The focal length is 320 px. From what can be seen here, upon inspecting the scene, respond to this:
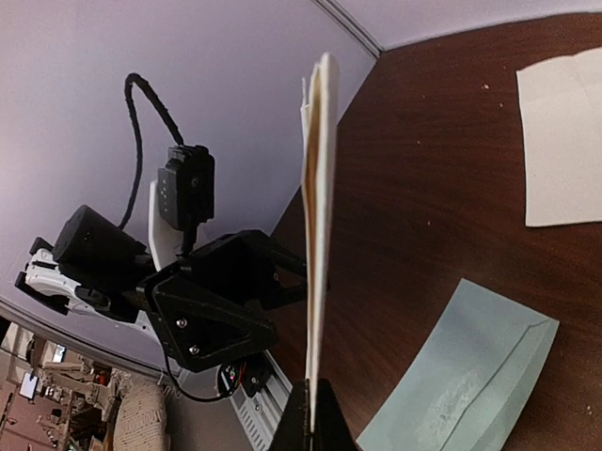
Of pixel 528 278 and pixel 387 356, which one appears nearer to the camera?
pixel 528 278

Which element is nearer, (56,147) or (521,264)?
(521,264)

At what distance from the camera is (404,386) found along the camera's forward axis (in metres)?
0.298

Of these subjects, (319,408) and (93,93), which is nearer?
(319,408)

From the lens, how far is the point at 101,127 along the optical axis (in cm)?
52.6

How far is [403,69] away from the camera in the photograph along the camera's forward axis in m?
0.601

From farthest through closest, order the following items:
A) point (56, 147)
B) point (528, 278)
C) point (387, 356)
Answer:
point (56, 147), point (387, 356), point (528, 278)

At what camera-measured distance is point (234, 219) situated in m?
0.696

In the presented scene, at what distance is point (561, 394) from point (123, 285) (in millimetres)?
387

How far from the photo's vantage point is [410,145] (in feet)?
1.574

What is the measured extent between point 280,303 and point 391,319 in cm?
17.0

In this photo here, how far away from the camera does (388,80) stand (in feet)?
2.051

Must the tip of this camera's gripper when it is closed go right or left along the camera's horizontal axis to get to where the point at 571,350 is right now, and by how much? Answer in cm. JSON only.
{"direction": "right", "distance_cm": 22.2}

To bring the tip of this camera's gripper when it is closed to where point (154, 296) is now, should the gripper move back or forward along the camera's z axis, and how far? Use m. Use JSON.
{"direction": "forward", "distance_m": 0.085}

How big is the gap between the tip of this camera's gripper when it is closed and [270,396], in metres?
0.412

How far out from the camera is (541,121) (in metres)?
0.301

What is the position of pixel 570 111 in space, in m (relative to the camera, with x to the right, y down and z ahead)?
(0.313, -0.133, 0.270)

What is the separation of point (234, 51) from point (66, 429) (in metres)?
3.781

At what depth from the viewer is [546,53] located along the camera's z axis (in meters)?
0.325

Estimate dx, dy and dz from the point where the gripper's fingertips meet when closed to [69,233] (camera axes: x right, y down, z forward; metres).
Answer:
(-0.197, -0.046, 0.122)

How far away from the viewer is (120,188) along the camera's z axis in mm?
570

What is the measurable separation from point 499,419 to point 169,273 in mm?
298

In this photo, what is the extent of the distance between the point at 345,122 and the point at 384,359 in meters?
0.513

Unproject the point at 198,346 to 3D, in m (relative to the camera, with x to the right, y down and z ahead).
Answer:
(-0.070, 0.079, 0.189)

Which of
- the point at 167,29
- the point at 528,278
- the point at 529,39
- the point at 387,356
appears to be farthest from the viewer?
the point at 167,29

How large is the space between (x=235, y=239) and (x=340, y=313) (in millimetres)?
239

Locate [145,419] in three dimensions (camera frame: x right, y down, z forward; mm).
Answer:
(-375, 460, 586)
